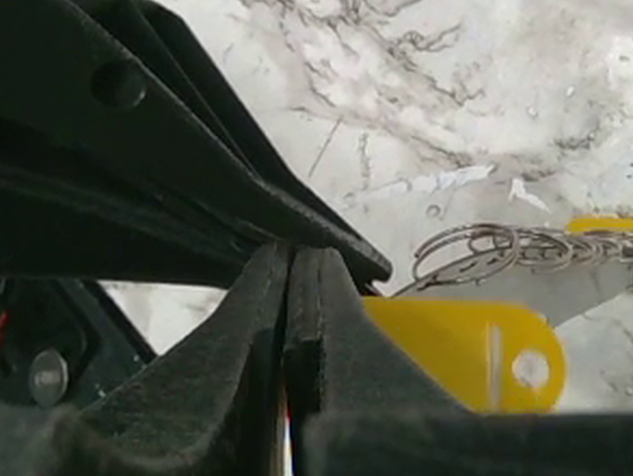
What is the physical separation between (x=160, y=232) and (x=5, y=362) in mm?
387

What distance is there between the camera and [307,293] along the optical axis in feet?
0.391

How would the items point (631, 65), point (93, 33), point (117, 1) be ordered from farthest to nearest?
point (631, 65) → point (117, 1) → point (93, 33)

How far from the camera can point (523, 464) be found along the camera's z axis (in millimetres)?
34

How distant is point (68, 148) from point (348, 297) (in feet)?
0.173

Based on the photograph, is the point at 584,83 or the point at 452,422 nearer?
the point at 452,422

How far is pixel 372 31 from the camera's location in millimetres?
385

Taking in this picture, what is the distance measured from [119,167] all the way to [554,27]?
24.6 cm

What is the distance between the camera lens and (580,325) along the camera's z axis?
1.053 ft

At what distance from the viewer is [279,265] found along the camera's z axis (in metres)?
0.133

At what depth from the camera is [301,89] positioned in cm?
40.5

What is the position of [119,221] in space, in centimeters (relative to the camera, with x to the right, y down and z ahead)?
(-3.2, -0.3, 14.2)

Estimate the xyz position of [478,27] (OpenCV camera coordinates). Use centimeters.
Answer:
(6.9, -9.0, 35.6)

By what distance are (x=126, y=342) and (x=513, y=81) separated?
0.238 m

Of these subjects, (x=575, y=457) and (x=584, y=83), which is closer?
(x=575, y=457)

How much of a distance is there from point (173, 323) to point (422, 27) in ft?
0.624

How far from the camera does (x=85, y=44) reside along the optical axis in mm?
121

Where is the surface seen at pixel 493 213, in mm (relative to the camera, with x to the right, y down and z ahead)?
(72, -10, 344)

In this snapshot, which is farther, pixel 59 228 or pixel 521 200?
pixel 521 200

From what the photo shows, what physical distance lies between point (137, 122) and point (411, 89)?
251 millimetres

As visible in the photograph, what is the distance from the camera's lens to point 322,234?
0.549 ft

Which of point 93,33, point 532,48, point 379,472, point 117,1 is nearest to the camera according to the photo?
point 379,472

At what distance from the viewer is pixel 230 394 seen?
0.085 meters
